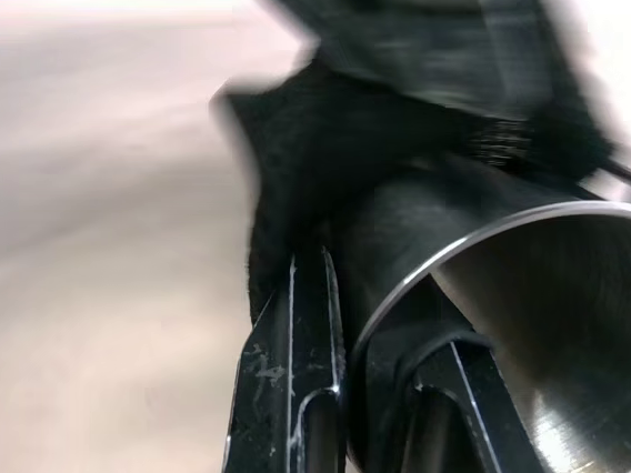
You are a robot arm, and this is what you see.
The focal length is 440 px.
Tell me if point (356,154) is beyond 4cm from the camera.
Yes.

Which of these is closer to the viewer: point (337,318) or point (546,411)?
Point (337,318).

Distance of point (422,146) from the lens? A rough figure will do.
~8cm.

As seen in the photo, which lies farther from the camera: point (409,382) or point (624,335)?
Point (624,335).

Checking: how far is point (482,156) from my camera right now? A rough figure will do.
~8cm.

